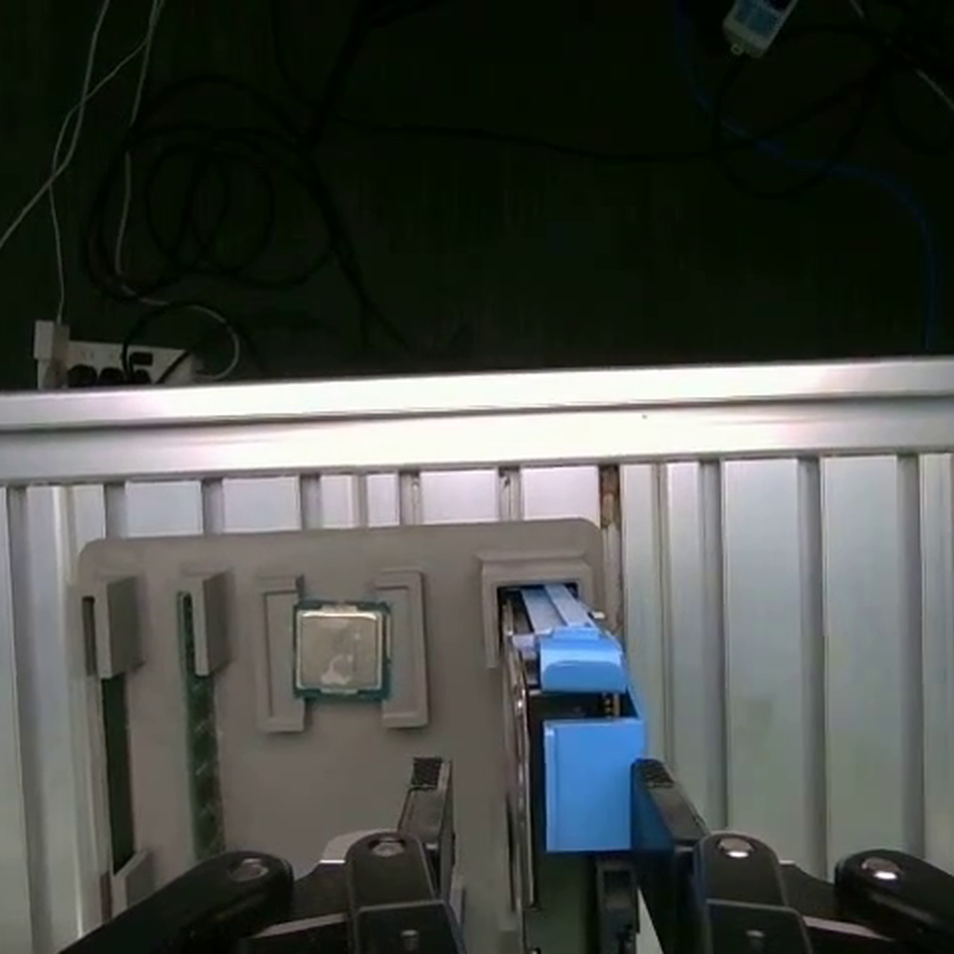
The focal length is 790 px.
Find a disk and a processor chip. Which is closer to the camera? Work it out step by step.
Disk: pixel (579, 676), depth ≈ 16.5 cm
Processor chip: pixel (340, 650), depth ≈ 29.5 cm
Comparison: 16.5 < 29.5
Closer: disk
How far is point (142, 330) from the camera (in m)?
1.162
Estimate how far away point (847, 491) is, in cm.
31.4
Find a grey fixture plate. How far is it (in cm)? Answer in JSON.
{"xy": [450, 577], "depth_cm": 30.5}
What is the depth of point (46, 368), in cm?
113.6
